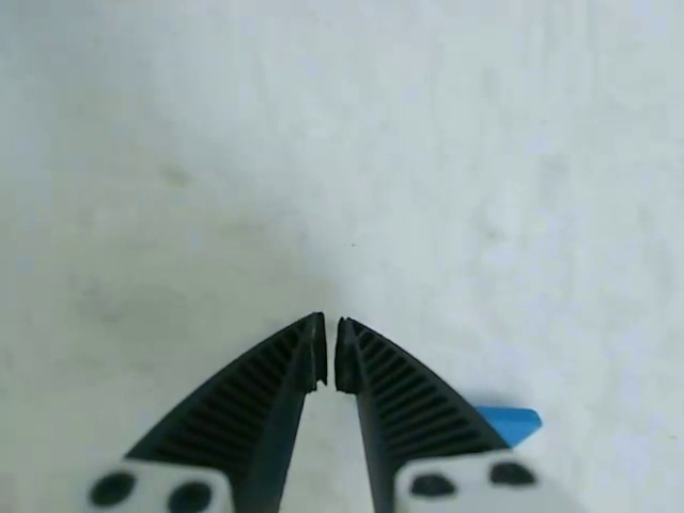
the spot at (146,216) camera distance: 12.4 cm
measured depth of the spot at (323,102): 11.5 cm
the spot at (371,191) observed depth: 12.0 cm
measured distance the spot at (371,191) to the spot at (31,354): 10.7 cm
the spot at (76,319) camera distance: 13.3 cm
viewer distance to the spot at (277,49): 11.2 cm
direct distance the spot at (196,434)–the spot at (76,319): 6.8 cm
